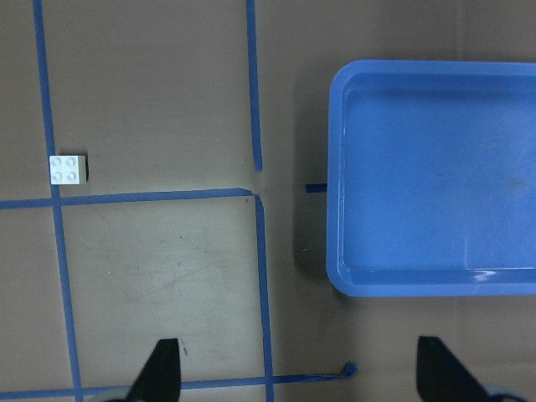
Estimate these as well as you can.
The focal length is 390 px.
Lateral offset direction of the blue tray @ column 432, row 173 relative to the TCP: left or right? -> I'm going with right.
how far in front of the tool tip is the blue tray, along the approach -> About 312 millimeters along the axis.
